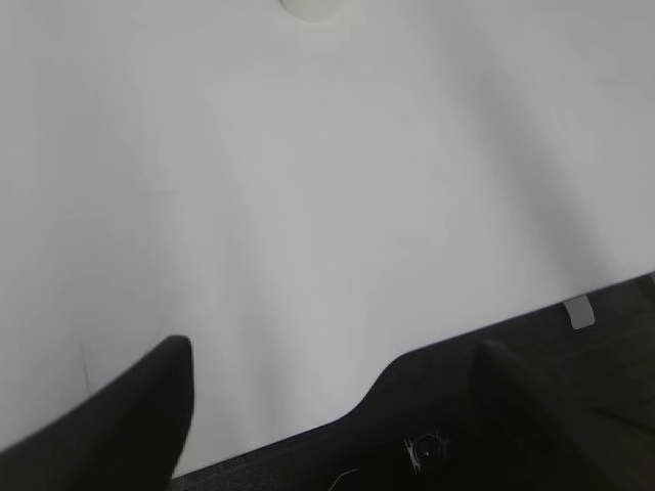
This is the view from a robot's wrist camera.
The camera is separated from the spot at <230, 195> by 34.3 centimetres.
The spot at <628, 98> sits 43.3 centimetres from the camera.
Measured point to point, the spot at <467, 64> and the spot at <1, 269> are 36.8 centimetres apart.
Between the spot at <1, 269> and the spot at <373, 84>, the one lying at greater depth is the spot at <373, 84>.
